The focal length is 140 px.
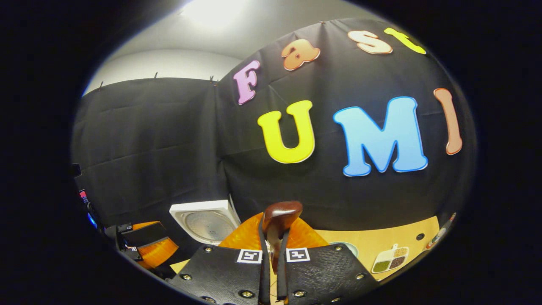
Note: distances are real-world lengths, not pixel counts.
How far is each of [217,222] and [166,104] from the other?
46.81 inches

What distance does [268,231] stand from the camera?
9.3cm

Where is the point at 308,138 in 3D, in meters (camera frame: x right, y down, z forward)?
(0.158, -0.079, 0.571)

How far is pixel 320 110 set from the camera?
20.46 inches

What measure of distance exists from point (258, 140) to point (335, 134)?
0.413m

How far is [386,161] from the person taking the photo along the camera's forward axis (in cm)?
36.3

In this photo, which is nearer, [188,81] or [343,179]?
[343,179]

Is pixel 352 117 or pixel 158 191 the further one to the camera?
pixel 158 191

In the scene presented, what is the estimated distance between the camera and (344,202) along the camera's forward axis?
19.46 inches

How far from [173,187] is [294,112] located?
1095mm

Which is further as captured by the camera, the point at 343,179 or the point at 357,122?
the point at 343,179

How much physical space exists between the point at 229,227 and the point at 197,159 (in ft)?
2.396

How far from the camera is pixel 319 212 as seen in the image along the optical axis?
1.886 feet

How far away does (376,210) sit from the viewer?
15.68 inches

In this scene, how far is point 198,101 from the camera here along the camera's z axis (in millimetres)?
916

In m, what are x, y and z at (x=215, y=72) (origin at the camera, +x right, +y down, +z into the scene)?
(-0.929, -1.549, 1.715)

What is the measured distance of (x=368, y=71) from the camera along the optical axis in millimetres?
335

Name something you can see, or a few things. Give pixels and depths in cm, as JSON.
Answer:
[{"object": "cooker lid", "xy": [205, 222], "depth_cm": 36.3}]
